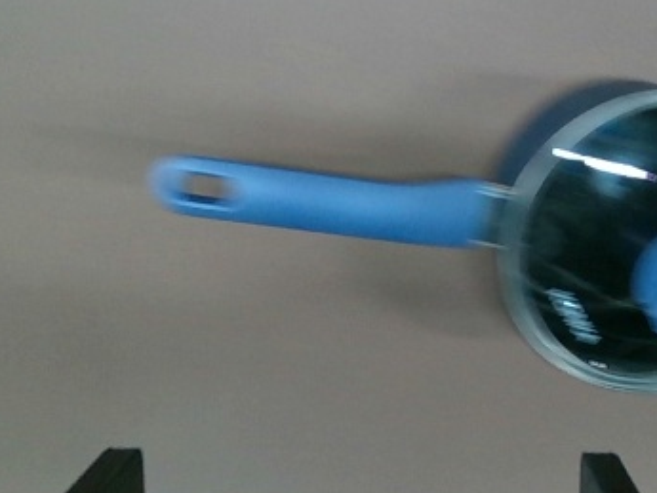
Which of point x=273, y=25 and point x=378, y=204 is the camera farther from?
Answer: Point x=273, y=25.
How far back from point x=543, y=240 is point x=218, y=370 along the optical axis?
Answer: Approx. 5.1 in.
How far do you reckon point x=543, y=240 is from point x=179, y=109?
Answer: Approx. 8.9 in.
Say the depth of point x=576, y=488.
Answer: Approx. 20.7 in.
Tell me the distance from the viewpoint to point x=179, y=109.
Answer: Approx. 17.5 in.
